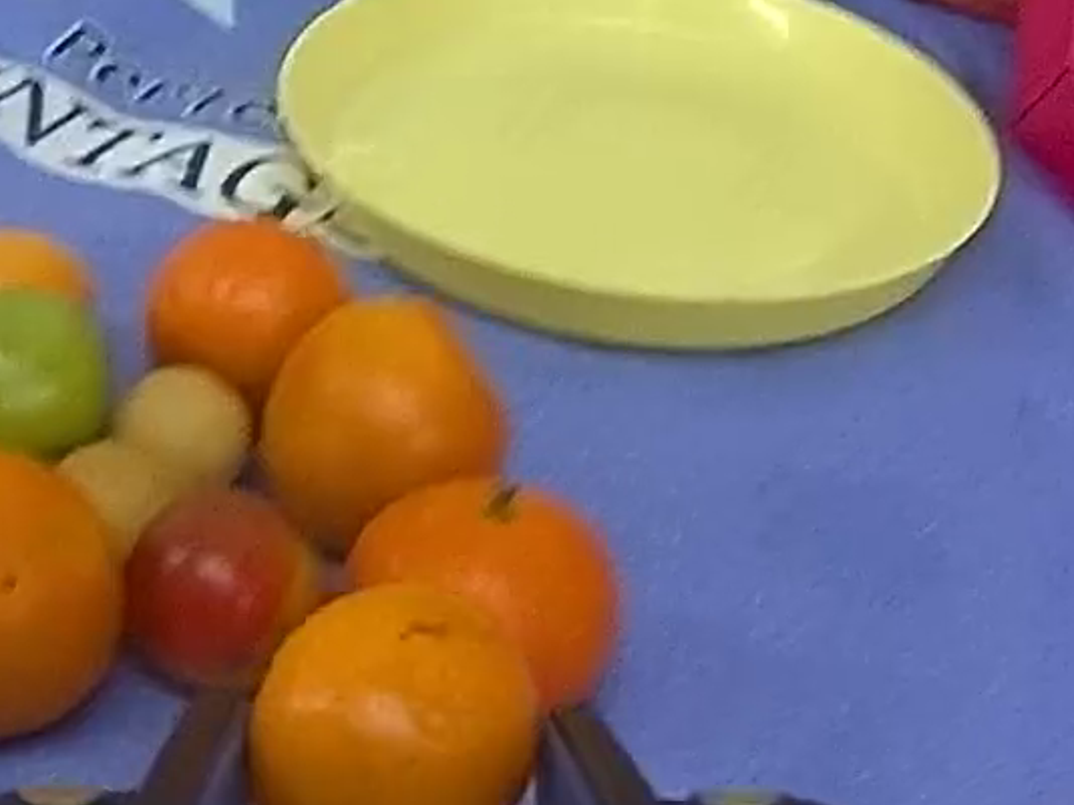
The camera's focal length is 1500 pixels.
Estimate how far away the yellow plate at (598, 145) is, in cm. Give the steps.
Actual size ≈ 17.7 cm
Edges: (280, 105), (992, 197)
Apparent size = sqrt((992 - 280)^2 + (197 - 105)^2) = 718 px
Distance from the camera = focal length * actual size / apparent size = 1500 * 17.7 / 718 = 37.0 cm
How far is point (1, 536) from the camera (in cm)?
20.3
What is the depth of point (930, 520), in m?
0.27
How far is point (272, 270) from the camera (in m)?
0.27
